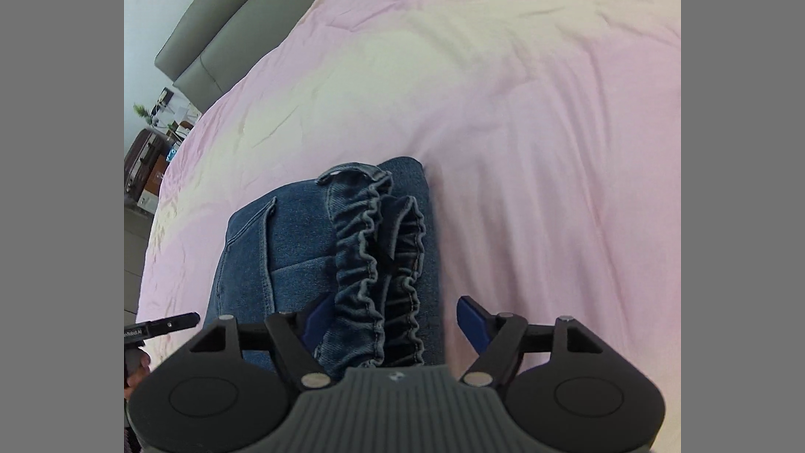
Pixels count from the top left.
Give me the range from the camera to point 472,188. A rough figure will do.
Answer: 0.18 m
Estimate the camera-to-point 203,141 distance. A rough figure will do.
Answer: 0.65 m
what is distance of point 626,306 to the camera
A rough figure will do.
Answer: 0.11 m
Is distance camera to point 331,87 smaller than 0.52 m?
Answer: yes
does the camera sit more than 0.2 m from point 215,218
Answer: yes
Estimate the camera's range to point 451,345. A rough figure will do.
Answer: 0.14 m
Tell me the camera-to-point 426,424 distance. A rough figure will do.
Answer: 0.04 m
